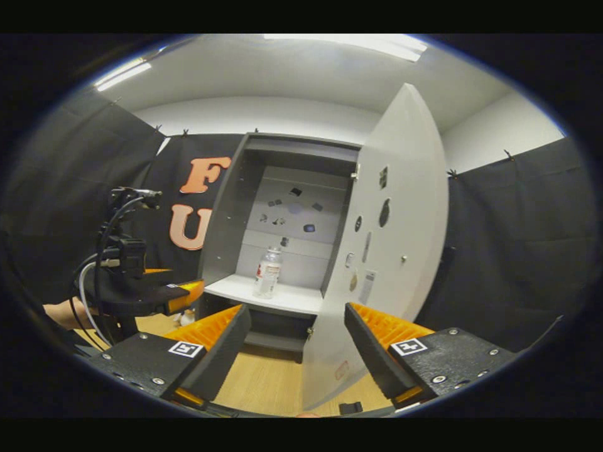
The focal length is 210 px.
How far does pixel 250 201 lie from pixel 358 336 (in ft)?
2.690

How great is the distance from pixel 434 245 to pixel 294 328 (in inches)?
33.39

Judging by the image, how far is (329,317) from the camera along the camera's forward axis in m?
0.427

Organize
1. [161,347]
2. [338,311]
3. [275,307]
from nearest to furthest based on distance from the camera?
[161,347], [338,311], [275,307]

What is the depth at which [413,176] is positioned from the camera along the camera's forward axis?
0.659 ft

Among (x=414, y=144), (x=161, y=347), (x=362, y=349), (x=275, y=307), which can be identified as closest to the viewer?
(x=161, y=347)

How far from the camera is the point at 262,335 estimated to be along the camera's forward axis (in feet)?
2.247

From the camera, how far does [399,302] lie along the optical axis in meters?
0.160

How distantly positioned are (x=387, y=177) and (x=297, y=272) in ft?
2.265

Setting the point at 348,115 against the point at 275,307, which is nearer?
the point at 275,307

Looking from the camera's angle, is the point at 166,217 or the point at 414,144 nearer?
the point at 414,144

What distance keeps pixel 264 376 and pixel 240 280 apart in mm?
451

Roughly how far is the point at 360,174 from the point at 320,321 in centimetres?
48.4

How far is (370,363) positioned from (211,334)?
0.091m

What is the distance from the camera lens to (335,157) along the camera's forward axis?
2.143ft

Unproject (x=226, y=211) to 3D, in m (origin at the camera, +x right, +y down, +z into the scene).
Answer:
(-0.253, -0.055, 0.640)

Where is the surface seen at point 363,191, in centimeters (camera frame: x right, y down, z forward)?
(14.6, -9.1, 44.3)

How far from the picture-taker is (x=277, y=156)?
72.9 cm

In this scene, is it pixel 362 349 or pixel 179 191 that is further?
pixel 179 191

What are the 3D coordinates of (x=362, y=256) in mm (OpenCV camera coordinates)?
(106, 60, 332)

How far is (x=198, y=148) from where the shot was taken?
3.807 feet

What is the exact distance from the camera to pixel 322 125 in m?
1.437

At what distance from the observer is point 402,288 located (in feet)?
0.538
